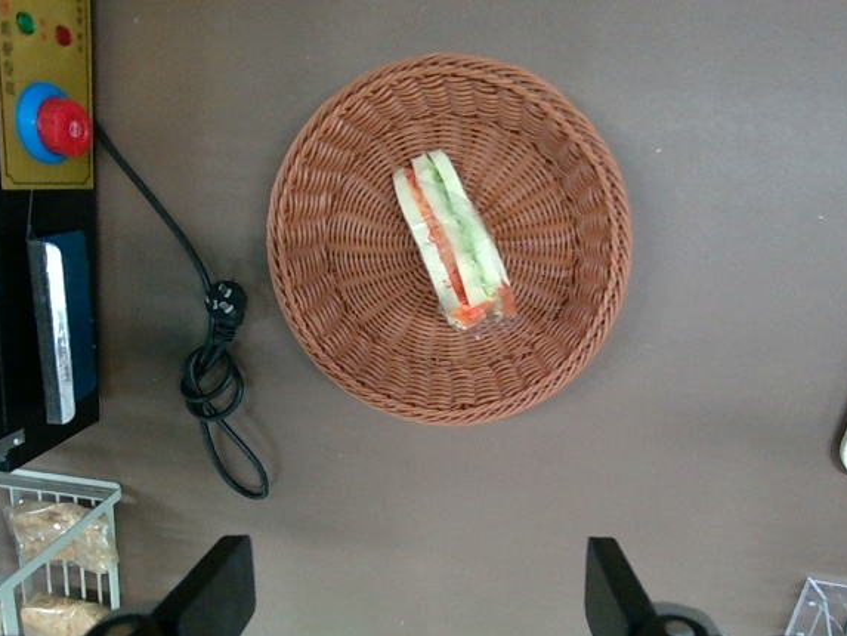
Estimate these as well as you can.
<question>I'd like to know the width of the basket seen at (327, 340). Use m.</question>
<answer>0.292</answer>
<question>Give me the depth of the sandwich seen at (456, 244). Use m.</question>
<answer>0.415</answer>
